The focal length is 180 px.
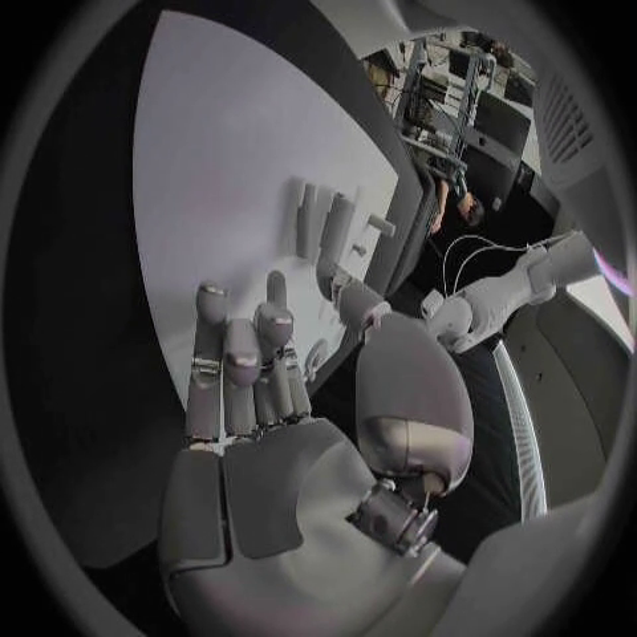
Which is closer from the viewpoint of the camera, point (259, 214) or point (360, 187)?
point (259, 214)

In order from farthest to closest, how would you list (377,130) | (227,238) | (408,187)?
(408,187) → (377,130) → (227,238)

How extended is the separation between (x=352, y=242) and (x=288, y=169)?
0.15 m

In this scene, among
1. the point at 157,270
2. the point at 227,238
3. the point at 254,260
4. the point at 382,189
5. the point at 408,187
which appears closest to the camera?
the point at 157,270

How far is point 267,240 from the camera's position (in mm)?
139

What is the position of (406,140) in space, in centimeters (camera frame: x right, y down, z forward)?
(54.8, -83.5, 76.4)

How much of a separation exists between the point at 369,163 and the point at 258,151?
167 millimetres

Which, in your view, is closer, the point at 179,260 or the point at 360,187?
the point at 179,260

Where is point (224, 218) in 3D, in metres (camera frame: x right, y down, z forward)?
(-0.058, -0.052, 0.101)

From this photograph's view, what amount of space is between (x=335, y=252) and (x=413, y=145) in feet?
3.63

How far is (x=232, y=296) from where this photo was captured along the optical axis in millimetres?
137

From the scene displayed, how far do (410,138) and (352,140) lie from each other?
1186 millimetres

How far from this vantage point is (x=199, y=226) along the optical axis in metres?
0.09

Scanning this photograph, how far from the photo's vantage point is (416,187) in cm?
44.7

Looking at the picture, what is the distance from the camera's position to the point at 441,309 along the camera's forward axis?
0.35 m

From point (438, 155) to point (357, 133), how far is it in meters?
1.02

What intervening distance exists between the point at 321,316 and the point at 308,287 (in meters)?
0.08

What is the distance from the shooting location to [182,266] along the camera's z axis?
93 millimetres

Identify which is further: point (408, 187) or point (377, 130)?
point (408, 187)

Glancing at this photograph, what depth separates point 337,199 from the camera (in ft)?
0.48

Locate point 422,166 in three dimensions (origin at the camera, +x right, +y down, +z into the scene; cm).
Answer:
(56.7, -62.7, 69.7)

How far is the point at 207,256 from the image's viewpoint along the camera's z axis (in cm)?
10.4

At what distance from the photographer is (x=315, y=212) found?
0.504 feet
